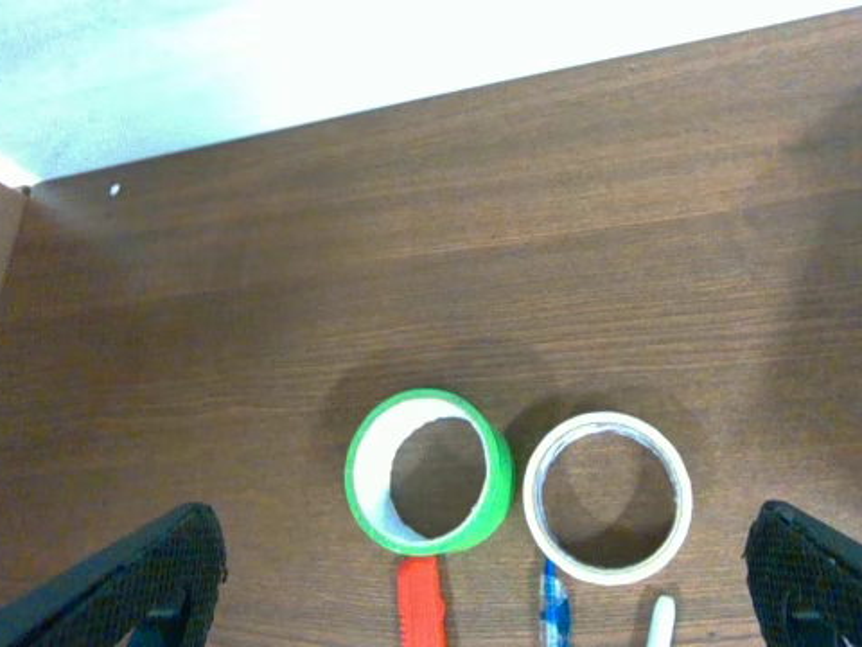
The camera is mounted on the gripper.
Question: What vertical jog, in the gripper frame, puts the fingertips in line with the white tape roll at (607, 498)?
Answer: Move the gripper 17.0 cm down.

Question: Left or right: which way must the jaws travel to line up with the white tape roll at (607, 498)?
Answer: From what I can see, right.

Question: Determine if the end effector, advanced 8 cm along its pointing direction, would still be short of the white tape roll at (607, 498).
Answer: yes

